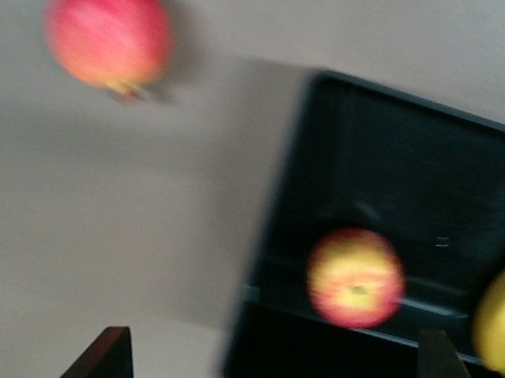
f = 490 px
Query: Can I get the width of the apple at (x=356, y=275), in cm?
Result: Approx. 7.5 centimetres.
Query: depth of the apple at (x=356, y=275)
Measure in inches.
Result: Approx. 14.4 inches.
